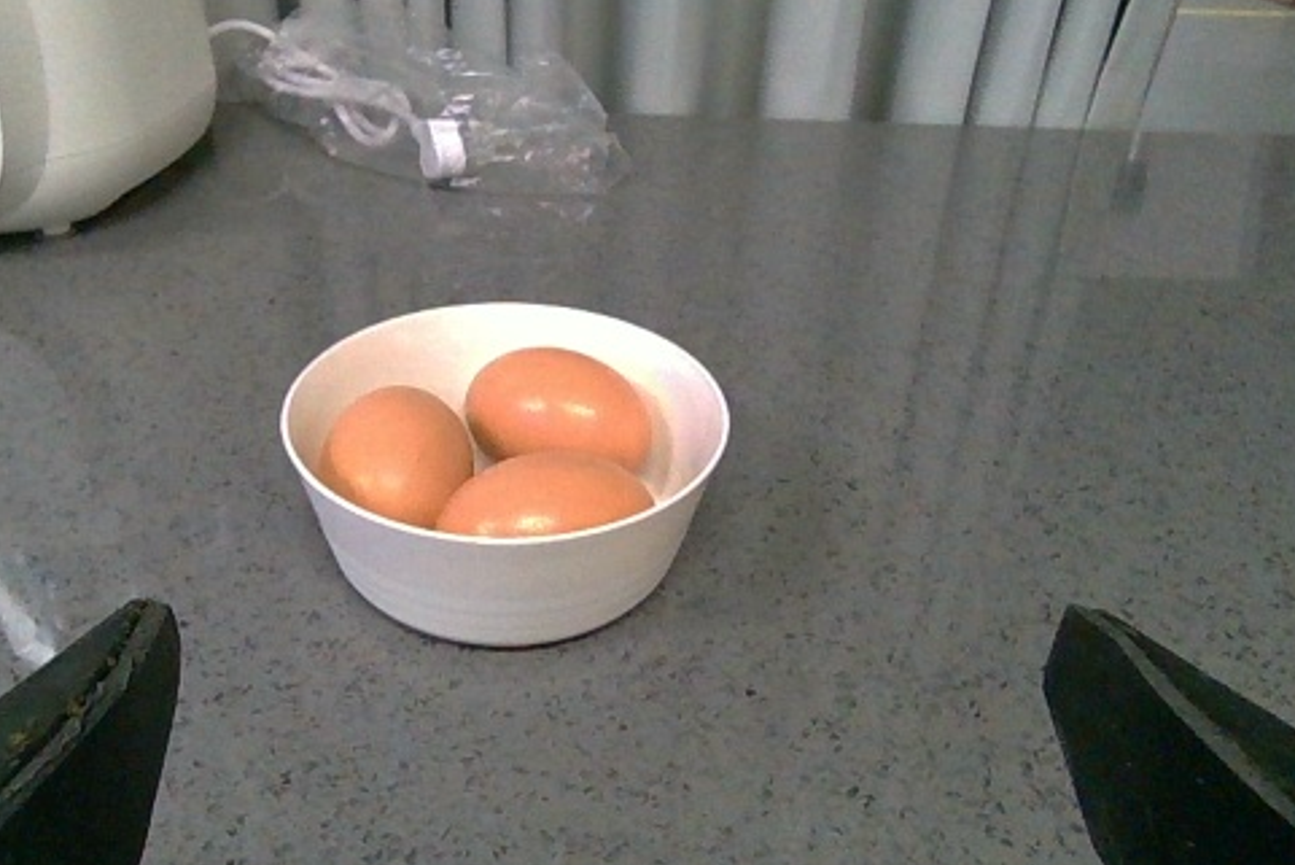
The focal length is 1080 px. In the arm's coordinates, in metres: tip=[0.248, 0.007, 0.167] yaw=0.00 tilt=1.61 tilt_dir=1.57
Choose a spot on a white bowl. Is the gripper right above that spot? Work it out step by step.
White bowl: at (456, 586)
Where the gripper would land: below the image
Gap right in the image ≈ -0.022 m
Gap up in the image ≈ 0.125 m
Image right, in the arm's axes = (cos(yaw), sin(yaw)) = (cos(0.00), sin(0.00)) = (1.000, 0.000)
Image up, in the arm's axes = (-sin(yaw), cos(yaw)) = (0.000, 1.000)
Move = gap right × image right + gap up × image up = -0.022 × (1.000, 0.000) + 0.125 × (0.000, 1.000) = (-0.022, 0.125) m
New position = tip + move = (0.248, 0.007) + (-0.022, 0.125) = (0.226, 0.132) m
Distance to move = √((-0.022)² + 0.125²) = 0.127 m
Lined up (within 0.02 m)? 0.127 ≥ 0.02, so no
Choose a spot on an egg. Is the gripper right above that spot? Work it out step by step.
Egg: at (394, 451)
Where the gripper would land: below the image
Gap right in the image ≈ -0.040 m
Gap up in the image ≈ 0.164 m
Image right, in the arm's axes = (cos(yaw), sin(yaw)) = (cos(0.00), sin(0.00)) = (1.000, 0.000)
Image up, in the arm's axes = (-sin(yaw), cos(yaw)) = (0.000, 1.000)
Move = gap right × image right + gap up × image up = -0.040 × (1.000, 0.000) + 0.164 × (0.000, 1.000) = (-0.040, 0.164) m
New position = tip + move = (0.248, 0.007) + (-0.040, 0.164) = (0.208, 0.171) m
Distance to move = √((-0.040)² + 0.164²) = 0.169 m
Lined up (within 0.02 m)? 0.169 ≥ 0.02, so no
